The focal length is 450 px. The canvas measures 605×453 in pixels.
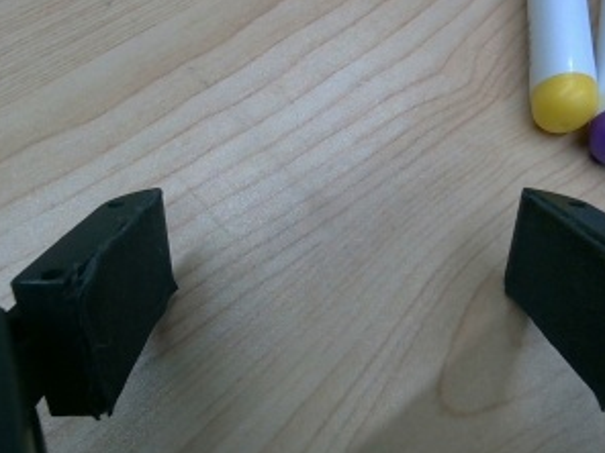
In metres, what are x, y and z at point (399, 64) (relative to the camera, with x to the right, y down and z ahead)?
(0.028, -0.047, 0.128)

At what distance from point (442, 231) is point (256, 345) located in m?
0.051

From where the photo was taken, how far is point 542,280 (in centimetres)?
7.8

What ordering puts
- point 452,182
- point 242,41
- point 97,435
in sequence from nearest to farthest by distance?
point 97,435 < point 452,182 < point 242,41

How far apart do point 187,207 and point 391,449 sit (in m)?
0.071

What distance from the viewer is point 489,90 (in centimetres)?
12.3

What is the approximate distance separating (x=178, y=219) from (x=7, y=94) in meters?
0.065

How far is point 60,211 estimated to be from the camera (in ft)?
0.358

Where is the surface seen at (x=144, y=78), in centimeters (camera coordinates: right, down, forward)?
(-4.5, -4.2, 12.7)

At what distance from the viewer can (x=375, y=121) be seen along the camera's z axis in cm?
11.9

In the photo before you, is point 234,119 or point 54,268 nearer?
point 54,268

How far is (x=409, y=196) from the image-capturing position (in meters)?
0.110

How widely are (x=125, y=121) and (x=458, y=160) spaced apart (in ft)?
0.291

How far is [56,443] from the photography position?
0.087 m

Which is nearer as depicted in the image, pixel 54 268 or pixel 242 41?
pixel 54 268

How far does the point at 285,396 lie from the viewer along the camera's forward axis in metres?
0.091

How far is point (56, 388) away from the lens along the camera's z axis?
2.47 inches

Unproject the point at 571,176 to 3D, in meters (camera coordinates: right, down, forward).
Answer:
(0.069, -0.013, 0.112)

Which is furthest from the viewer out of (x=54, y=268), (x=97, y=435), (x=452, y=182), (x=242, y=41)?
(x=242, y=41)

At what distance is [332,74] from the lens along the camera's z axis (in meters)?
0.126

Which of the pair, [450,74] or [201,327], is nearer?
[201,327]

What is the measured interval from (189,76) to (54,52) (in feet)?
0.138
